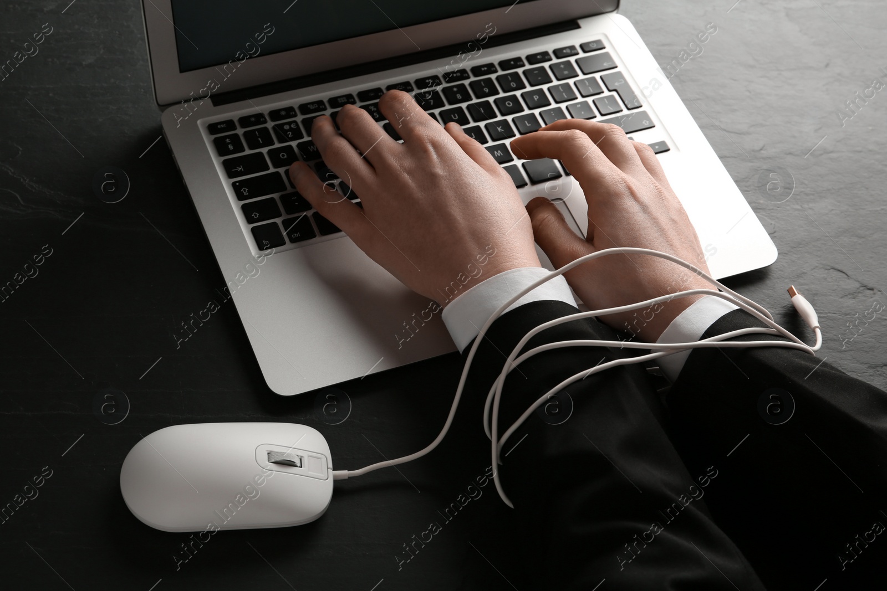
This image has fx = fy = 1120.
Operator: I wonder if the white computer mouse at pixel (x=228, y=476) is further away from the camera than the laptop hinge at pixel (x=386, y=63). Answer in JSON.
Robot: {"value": false}
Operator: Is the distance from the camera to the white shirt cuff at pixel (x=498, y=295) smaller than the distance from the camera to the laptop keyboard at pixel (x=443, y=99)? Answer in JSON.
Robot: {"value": true}
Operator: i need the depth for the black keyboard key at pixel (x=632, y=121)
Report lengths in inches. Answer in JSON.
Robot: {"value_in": 28.1}
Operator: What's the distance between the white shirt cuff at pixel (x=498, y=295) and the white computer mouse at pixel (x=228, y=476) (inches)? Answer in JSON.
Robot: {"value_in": 6.7}
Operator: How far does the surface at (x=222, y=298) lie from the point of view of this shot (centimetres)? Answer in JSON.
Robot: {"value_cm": 63.1}
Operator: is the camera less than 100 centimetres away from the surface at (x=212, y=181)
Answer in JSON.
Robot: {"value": true}
